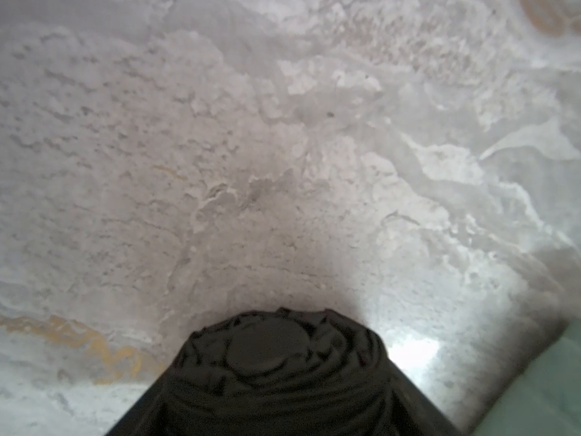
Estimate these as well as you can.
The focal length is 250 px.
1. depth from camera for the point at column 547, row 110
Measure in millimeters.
93 millimeters
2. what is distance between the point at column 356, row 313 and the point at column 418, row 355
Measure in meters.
0.032 meters
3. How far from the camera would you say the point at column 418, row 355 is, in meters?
0.103 meters
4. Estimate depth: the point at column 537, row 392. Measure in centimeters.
9.4 centimeters
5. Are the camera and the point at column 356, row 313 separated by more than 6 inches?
no
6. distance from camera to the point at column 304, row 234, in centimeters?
9.0 centimeters
